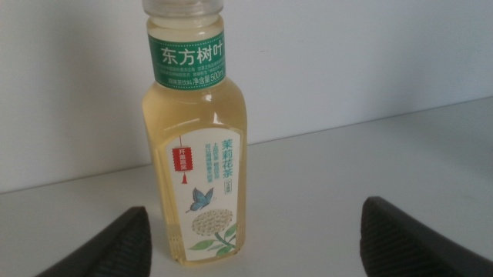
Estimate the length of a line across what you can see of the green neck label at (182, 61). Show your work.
True size ≈ 3.7 cm
Opposite edges: (153, 63), (224, 60)
Size in the image = √((224 − 153)² + (63 − 60)²) = 71 px
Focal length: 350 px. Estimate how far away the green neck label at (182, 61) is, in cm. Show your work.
Depth = focal length × true size ÷ size in the image = 350 × 3.7 ÷ 71 = 18.2 cm
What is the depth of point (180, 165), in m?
0.199
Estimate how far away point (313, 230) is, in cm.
29.0
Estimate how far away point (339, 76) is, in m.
0.363
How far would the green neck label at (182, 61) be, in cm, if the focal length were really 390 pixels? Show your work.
Depth = focal length × true size ÷ size in the image = 390 × 3.7 ÷ 71 = 20.3 cm
